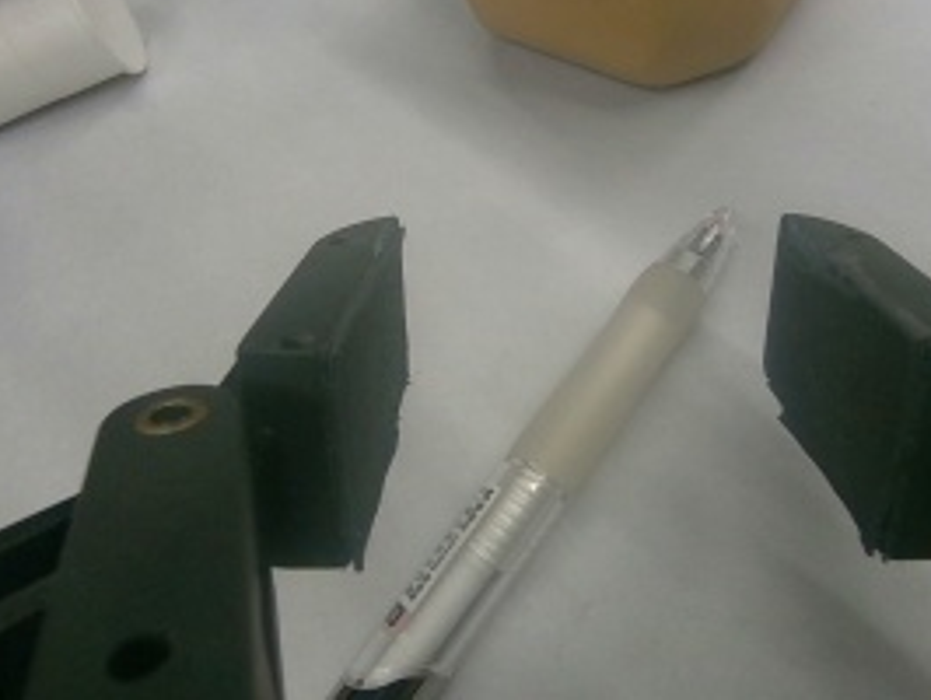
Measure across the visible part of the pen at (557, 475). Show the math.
Actual size ~ 1.2 cm
Opposite edges: (515, 445), (580, 492)
Size in the image = sqrt((580 - 515)**2 + (492 - 445)**2) = 80 px
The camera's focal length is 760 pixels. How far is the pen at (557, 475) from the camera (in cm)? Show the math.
Distance from the camera = focal length * actual size / size in the image = 760 * 1.2 / 80 = 11.4 cm
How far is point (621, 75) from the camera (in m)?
0.147
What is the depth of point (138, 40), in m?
0.184
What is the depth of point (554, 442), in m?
0.113
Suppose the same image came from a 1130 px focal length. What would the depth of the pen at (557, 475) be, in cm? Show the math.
Distance from the camera = focal length * actual size / size in the image = 1130 * 1.2 / 80 = 16.9 cm
